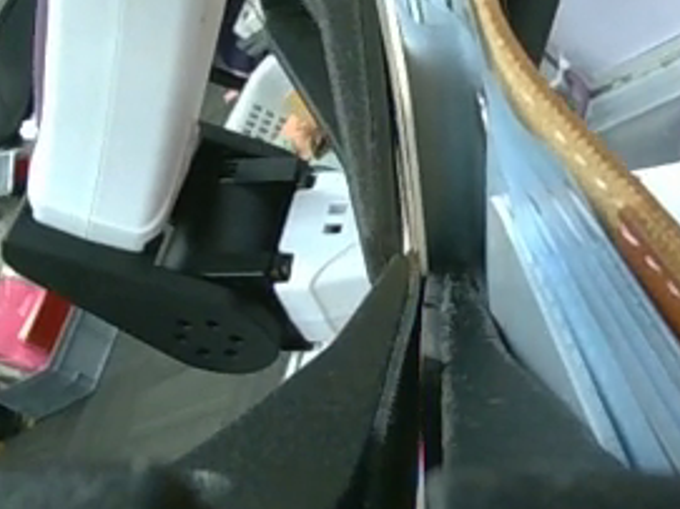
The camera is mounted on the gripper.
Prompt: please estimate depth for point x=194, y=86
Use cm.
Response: Maybe 38.5 centimetres.

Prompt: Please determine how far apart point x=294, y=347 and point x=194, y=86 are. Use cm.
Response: It's about 14.4 centimetres.

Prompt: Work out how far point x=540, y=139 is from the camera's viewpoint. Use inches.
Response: About 3.7 inches.

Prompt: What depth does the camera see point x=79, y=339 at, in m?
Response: The camera is 3.687 metres from point x=79, y=339.

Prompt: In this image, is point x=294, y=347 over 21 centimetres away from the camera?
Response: Yes

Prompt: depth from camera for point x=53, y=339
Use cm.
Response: 366.6 centimetres or so.

